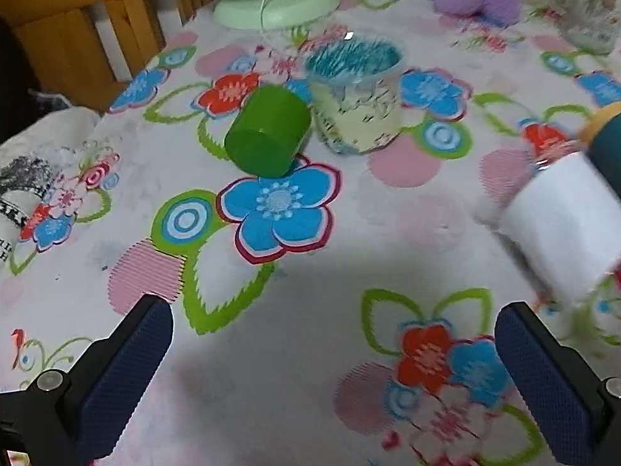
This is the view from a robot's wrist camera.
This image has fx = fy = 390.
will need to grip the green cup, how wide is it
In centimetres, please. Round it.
5cm
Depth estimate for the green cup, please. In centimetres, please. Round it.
25cm
